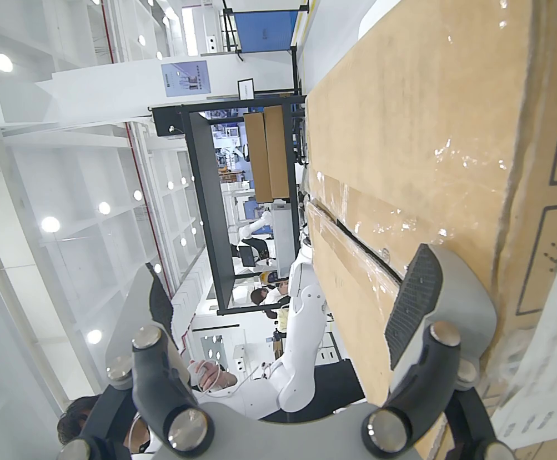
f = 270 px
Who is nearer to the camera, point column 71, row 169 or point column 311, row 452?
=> point column 311, row 452
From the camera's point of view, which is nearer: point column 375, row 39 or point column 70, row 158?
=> point column 375, row 39
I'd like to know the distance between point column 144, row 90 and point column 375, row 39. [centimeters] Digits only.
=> 447
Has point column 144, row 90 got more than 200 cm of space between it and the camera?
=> Yes.
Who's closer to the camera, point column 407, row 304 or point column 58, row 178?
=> point column 407, row 304
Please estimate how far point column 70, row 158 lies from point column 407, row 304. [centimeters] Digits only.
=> 532
